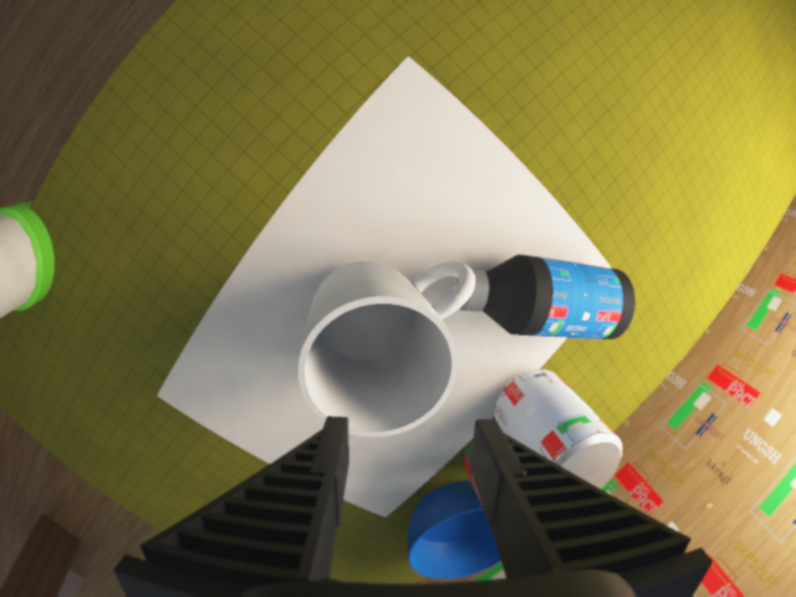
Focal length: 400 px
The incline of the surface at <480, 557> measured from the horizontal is 82 degrees.
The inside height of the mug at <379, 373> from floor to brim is 8.8 centimetres.
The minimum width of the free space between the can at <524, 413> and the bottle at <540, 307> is 4.6 centimetres.
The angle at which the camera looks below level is 69 degrees.
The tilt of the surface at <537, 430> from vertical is 0 degrees.
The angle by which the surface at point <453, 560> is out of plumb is 12 degrees.
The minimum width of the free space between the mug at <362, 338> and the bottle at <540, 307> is 0.8 centimetres.
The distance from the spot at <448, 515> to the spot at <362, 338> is 18.7 centimetres.
